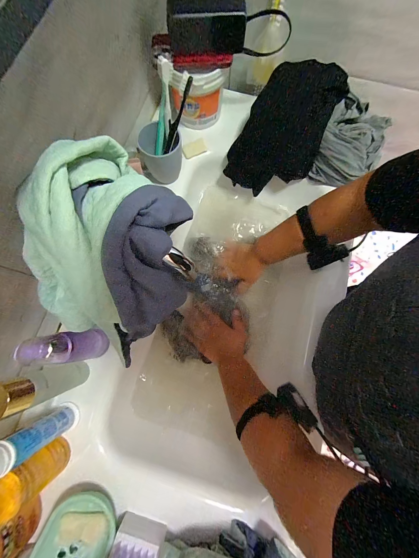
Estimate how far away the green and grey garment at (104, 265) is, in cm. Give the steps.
Endpoints: (24, 179), (176, 310)
Actual size ≈ 19.9 cm
Size in pixels = √((176 − 24)² + (310 − 179)²) = 201 px
Focal length ≈ 220 px
Depth = focal length × actual size ÷ size in pixels = 220 × 19.9 ÷ 201 = 21.8 cm
